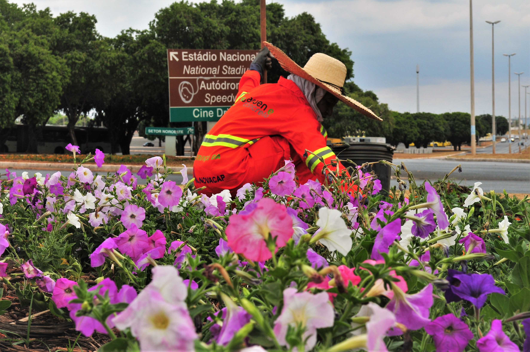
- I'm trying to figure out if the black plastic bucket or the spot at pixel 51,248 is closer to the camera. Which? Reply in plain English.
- The spot at pixel 51,248 is nearer.
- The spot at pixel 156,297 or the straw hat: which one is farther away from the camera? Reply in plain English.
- The straw hat, by depth.
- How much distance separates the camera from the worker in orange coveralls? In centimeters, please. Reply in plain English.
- Somewhere near 251 cm.
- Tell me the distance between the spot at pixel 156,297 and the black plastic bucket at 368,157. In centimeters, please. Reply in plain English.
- Roughly 140 cm in a straight line.
